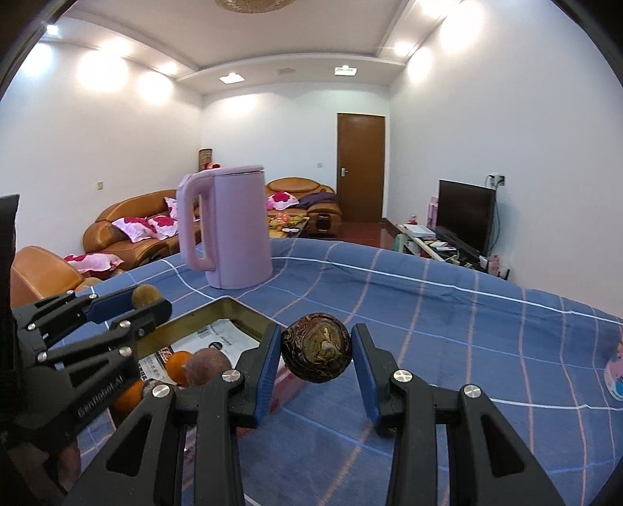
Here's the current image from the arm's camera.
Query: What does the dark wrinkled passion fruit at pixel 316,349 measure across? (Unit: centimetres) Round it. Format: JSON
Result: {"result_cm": 4}
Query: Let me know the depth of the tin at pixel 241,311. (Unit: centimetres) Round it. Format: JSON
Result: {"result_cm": 29}
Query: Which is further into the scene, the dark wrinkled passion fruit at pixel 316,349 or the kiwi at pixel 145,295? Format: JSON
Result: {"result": "kiwi"}
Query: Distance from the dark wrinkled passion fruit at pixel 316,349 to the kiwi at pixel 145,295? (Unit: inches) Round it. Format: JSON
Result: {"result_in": 5}
